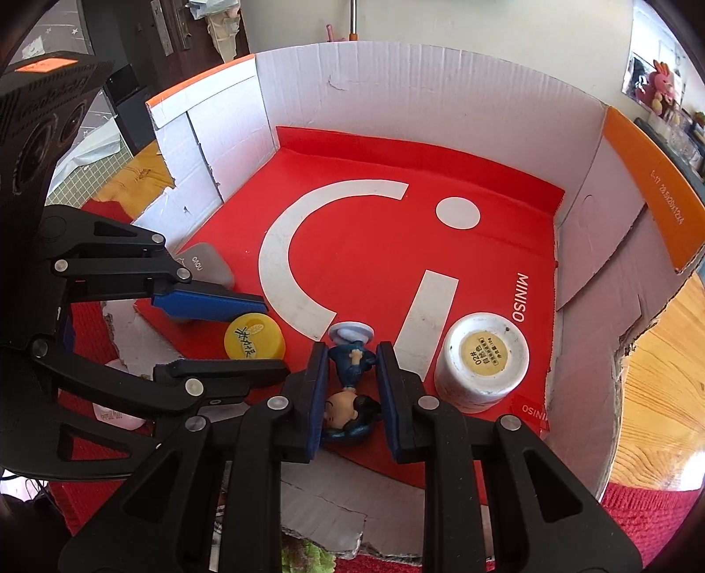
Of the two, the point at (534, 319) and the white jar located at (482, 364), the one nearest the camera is the white jar located at (482, 364).
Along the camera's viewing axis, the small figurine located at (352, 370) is 0.108 m out.
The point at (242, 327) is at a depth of 0.123 m.
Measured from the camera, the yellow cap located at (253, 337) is 0.120 m away.
